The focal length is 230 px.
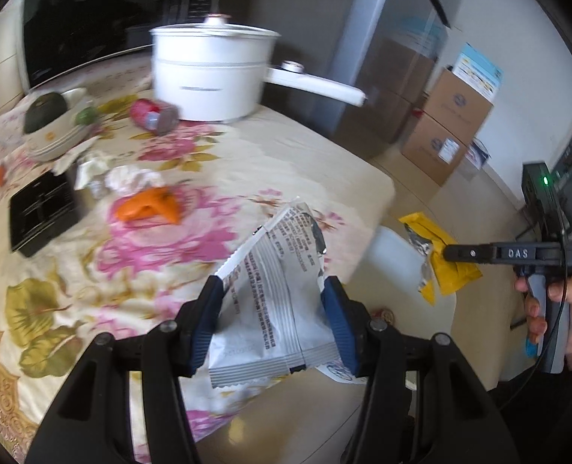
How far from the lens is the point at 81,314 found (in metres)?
0.144

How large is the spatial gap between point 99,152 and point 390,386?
1.127 feet

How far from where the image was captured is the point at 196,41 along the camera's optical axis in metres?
0.228

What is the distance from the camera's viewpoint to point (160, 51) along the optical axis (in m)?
0.246

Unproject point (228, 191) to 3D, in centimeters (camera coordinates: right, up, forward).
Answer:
(-7.1, 5.0, 27.7)

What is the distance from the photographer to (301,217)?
0.136 meters

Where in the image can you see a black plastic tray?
[42,212]

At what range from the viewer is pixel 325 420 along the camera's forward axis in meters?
0.385

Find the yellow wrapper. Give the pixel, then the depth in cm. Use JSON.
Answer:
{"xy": [443, 258], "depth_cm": 20.8}

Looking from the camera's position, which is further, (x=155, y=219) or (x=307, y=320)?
(x=155, y=219)

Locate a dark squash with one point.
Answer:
(45,108)

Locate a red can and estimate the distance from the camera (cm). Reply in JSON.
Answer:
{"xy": [153, 113], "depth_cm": 28.2}

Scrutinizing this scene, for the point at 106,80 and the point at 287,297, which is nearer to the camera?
the point at 287,297

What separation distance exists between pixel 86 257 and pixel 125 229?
0.058 meters

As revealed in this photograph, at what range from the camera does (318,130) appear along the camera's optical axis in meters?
0.549

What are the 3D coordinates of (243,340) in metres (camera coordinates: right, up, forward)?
(-0.019, -0.051, 0.097)

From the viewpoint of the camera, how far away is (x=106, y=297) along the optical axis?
16.5 centimetres

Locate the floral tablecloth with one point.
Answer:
(76,288)

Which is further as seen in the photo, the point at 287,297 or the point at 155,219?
the point at 155,219

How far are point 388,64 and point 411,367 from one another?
2.188ft

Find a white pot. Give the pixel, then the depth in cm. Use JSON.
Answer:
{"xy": [211, 70], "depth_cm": 27.4}

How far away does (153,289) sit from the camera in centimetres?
18.4

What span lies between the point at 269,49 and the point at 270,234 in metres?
0.368
